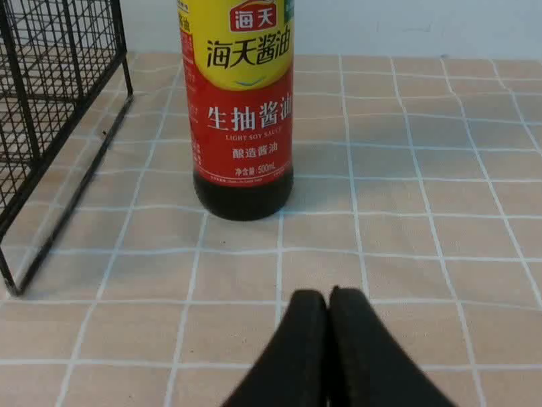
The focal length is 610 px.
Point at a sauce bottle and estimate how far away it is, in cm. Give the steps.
Pixel: (237, 93)
Edges: (184, 73), (292, 73)
Size in pixels = 292 - 184 = 108 px
Physical size: about 5.7 cm
Distance from the camera = focal length * physical size / size in pixels = 610 * 5.7 / 108 = 32.2 cm
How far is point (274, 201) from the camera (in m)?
0.373
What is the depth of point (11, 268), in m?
0.338
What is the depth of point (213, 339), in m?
0.303
